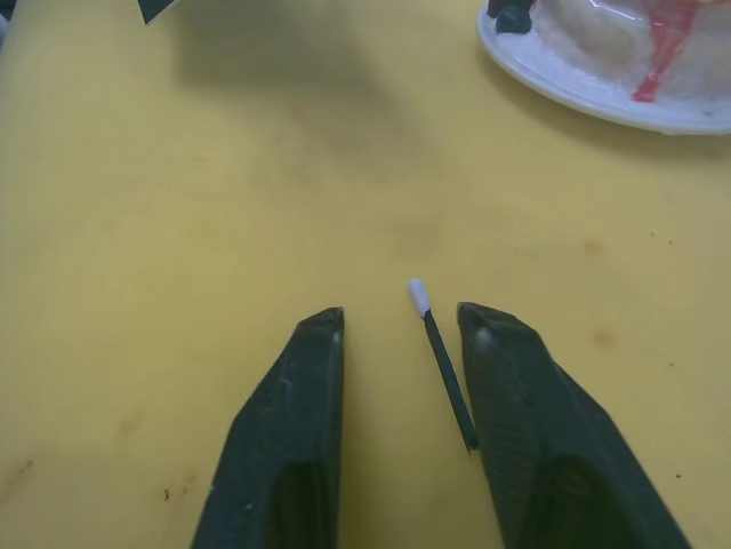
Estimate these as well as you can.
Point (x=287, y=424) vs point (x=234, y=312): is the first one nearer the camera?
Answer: yes
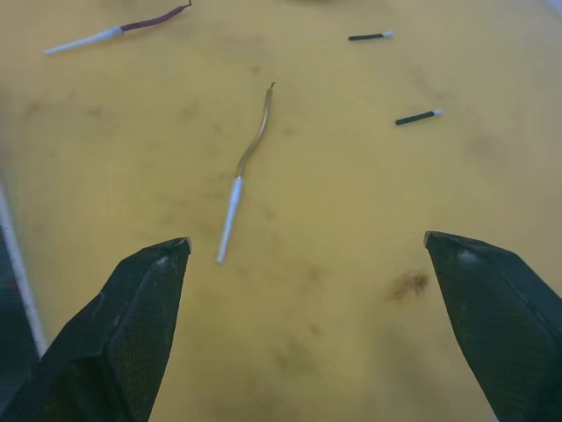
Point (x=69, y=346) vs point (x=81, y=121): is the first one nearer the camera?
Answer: yes
